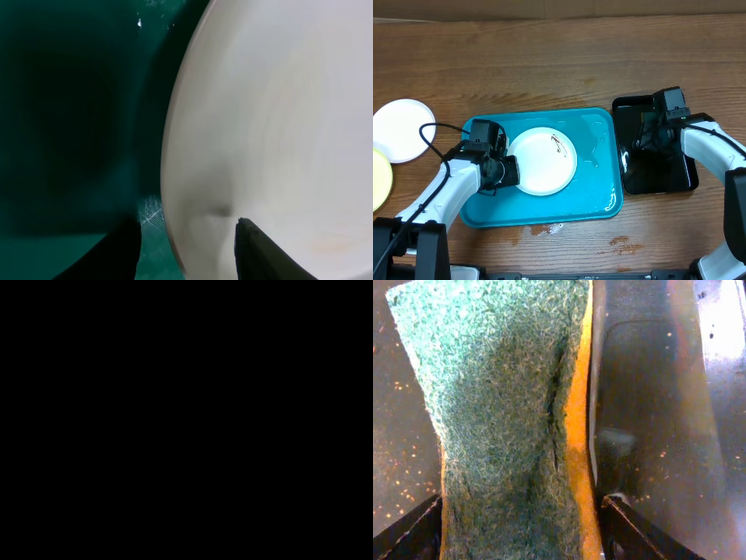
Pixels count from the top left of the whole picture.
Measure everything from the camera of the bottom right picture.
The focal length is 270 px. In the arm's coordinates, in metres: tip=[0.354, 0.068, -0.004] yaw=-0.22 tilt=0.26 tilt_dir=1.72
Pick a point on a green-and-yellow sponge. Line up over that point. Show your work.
Green-and-yellow sponge: pixel (500, 388)
Going straight down, the gripper lands at: (522, 509)
Gap right in the image ≈ -0.007 m
Gap up in the image ≈ 0.042 m
Image right, in the arm's axes = (cos(yaw), sin(yaw)) = (cos(-0.22), sin(-0.22)) = (0.976, -0.218)
Image up, in the arm's axes = (-sin(yaw), cos(yaw)) = (0.218, 0.976)
Move = gap right × image right + gap up × image up = -0.007 × (0.976, -0.218) + 0.042 × (0.218, 0.976) = (0.002, 0.043) m
Target = tip + move = (0.354, 0.068) + (0.002, 0.043) = (0.356, 0.111) m
Distance to move = √(0.002² + 0.043²) = 0.043 m
Lined up before the move (within 0.02 m)? 0.043 ≥ 0.02, so no
